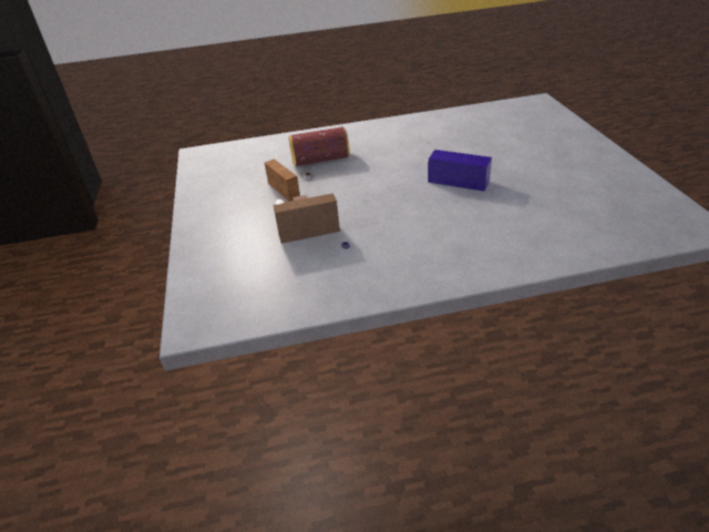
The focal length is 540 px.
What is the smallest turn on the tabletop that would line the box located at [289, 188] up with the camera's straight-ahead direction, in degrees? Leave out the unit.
31
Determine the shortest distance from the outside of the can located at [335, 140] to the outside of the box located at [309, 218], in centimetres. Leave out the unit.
21.5
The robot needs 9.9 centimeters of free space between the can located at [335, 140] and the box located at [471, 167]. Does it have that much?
yes
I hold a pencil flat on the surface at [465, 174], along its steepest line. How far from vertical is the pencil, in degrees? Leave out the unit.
0
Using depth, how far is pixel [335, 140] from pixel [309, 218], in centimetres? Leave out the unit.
27.0
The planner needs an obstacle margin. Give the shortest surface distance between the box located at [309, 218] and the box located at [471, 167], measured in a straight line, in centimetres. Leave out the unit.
21.6
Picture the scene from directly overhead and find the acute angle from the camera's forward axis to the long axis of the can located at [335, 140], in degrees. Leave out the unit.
80
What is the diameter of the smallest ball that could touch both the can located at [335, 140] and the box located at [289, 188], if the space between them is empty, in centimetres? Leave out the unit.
4.6
